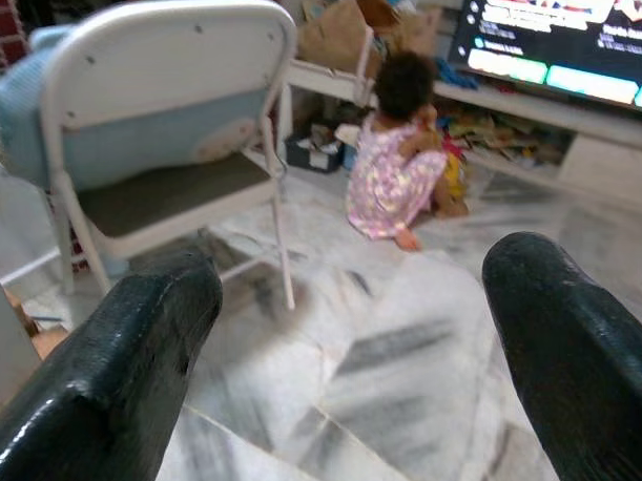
**Question:** Which of the two, the seated person or the spot at pixel (518, 452), is further from the camera?
**Answer:** The seated person.

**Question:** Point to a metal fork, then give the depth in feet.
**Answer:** No metal fork in view.

**Question:** I want to know how far the spot at pixel (384, 231) is from the camera.
**Answer:** About 4.7 feet.

